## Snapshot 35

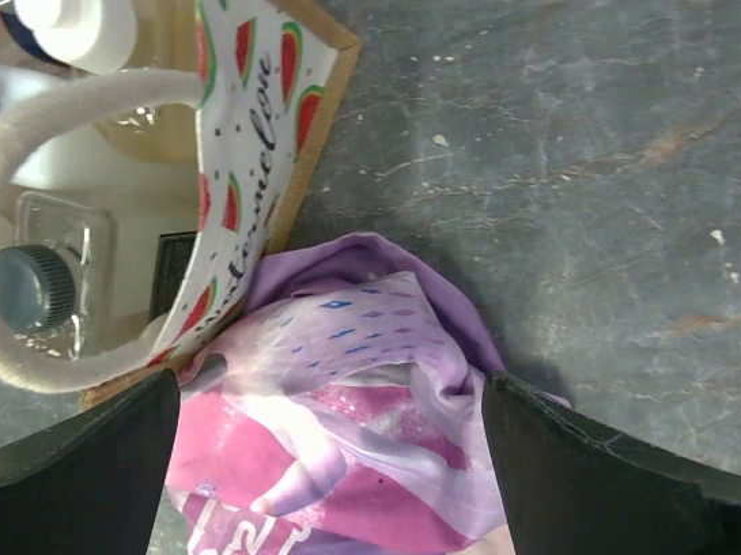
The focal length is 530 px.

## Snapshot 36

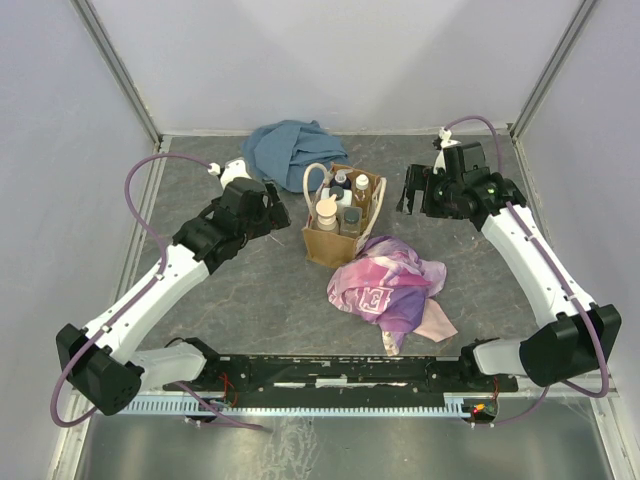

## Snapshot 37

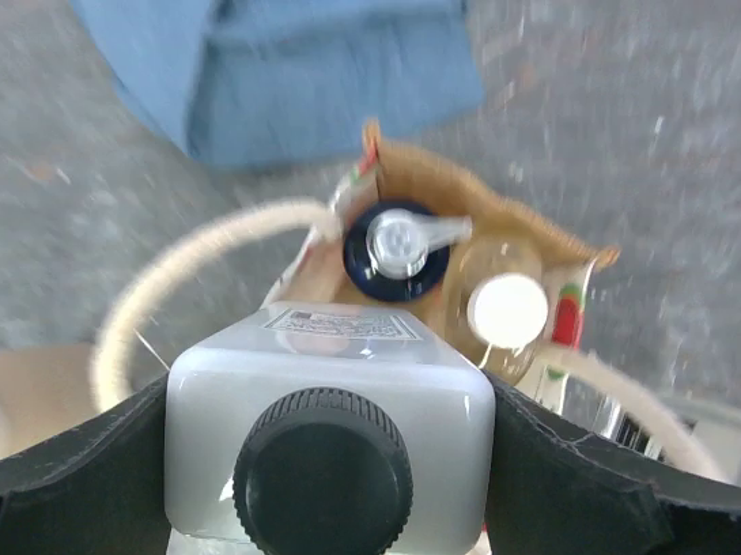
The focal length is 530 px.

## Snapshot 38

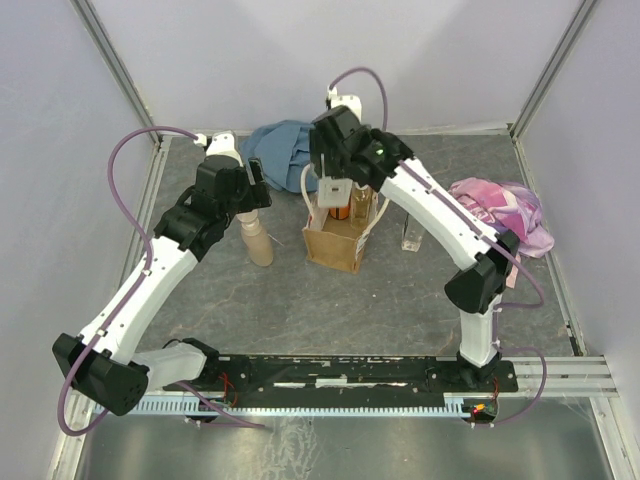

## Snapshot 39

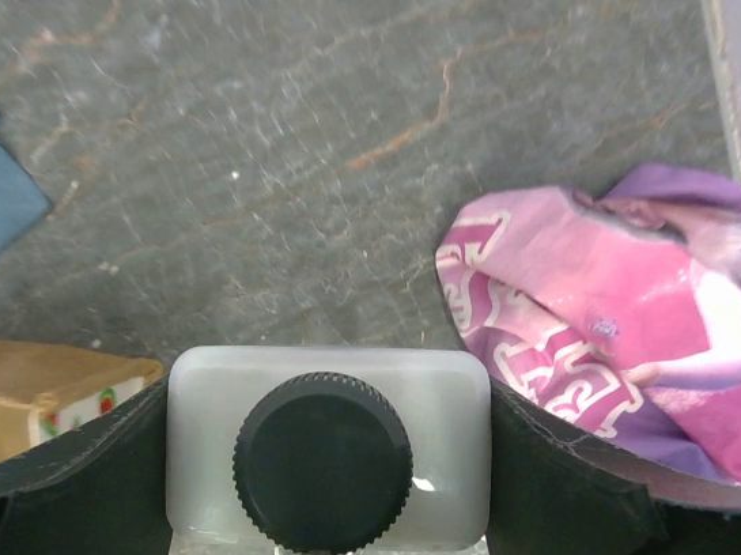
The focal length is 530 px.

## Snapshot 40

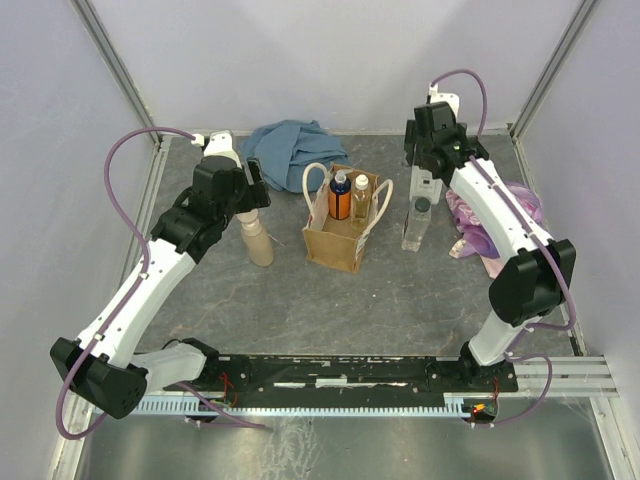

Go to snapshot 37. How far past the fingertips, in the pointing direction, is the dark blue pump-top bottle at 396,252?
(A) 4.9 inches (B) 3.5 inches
B
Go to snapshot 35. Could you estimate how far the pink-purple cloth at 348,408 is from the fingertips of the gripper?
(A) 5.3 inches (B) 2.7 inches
A
